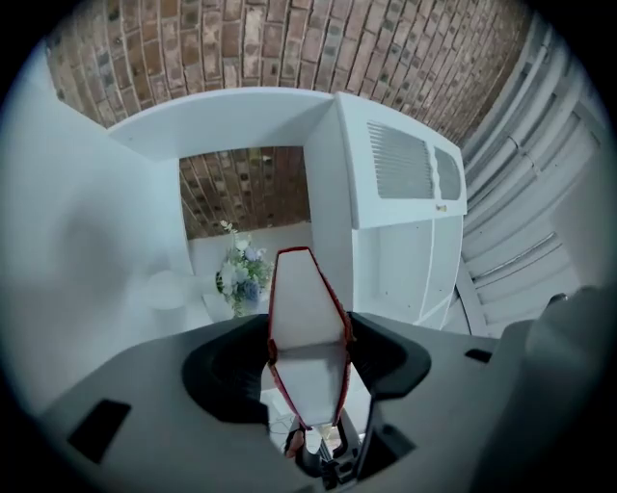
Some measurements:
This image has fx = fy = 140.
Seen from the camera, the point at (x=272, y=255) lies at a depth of 1.005 m.
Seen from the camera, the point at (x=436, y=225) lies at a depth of 0.613 m.
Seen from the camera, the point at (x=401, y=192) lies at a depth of 0.316 m.
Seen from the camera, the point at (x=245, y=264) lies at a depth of 0.338 m.
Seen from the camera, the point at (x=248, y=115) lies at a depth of 0.254 m.
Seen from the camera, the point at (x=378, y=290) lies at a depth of 0.687 m.
